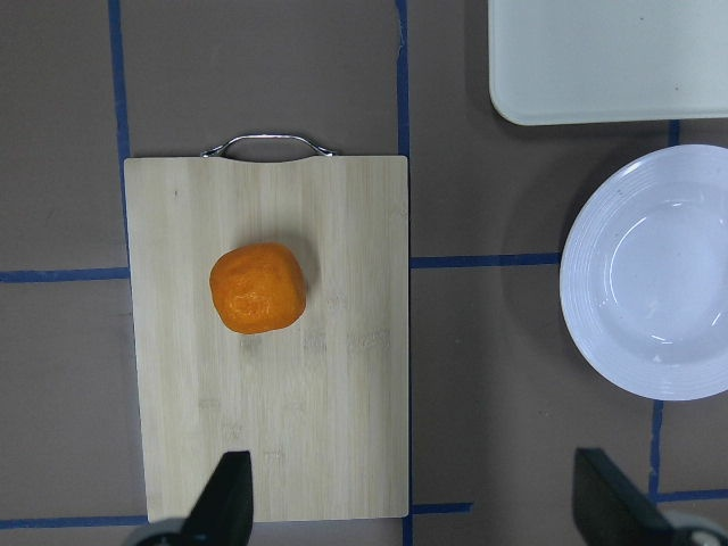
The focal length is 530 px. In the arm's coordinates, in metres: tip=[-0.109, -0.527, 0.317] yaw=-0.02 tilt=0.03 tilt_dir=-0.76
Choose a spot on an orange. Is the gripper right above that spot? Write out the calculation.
Orange: pixel (258, 289)
Spot straight below the gripper: (372, 295)
Gap right in the image ≈ -0.089 m
Gap up in the image ≈ 0.015 m
Image right, in the arm's axes = (cos(yaw), sin(yaw)) = (cos(-0.02), sin(-0.02)) = (1.000, -0.020)
Image up, in the arm's axes = (-sin(yaw), cos(yaw)) = (0.020, 1.000)
Move = gap right × image right + gap up × image up = -0.089 × (1.000, -0.020) + 0.015 × (0.020, 1.000) = (-0.089, 0.017) m
Target = tip + move = (-0.109, -0.527) + (-0.089, 0.017) = (-0.198, -0.510) m
Distance to move = √((-0.089)² + 0.017²) = 0.091 m
Lined up (within 0.02 m)? 0.091 ≥ 0.02, so no
